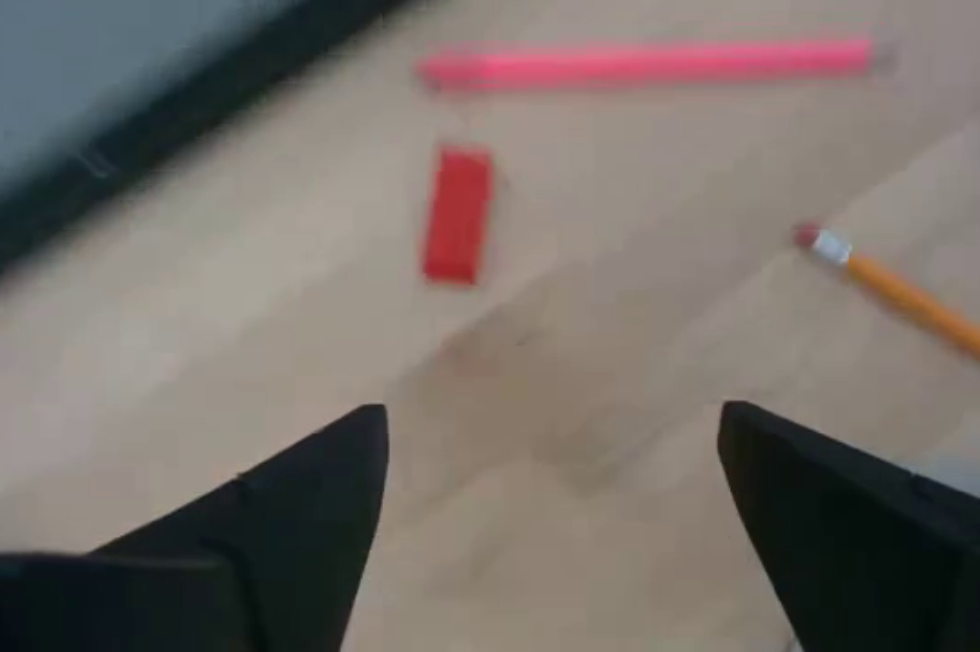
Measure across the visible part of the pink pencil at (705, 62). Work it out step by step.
True size ≈ 18.1 cm
Edge pixels: (418, 74), (880, 56)
Apparent size = √((880 - 418)² + (74 - 56)²) = 462 px
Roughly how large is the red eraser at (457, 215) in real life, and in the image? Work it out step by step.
True size ≈ 5.2 cm
Edge pixels: (446, 282), (469, 145)
Apparent size = √((469 - 446)² + (282 - 145)²) = 139 px
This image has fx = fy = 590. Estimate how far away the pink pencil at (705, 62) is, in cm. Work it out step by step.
Depth = focal length × true size / apparent size = 590 × 18.1 / 462 = 23.1 cm
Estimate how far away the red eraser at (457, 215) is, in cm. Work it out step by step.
Depth = focal length × true size / apparent size = 590 × 5.2 / 139 = 22.1 cm
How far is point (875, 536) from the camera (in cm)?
6.9
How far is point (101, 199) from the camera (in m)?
0.210
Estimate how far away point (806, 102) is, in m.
0.229
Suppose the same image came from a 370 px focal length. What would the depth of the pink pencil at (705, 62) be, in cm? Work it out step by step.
Depth = focal length × true size / apparent size = 370 × 18.1 / 462 = 14.5 cm
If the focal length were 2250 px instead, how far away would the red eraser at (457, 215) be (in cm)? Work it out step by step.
Depth = focal length × true size / apparent size = 2250 × 5.2 / 139 = 84.2 cm
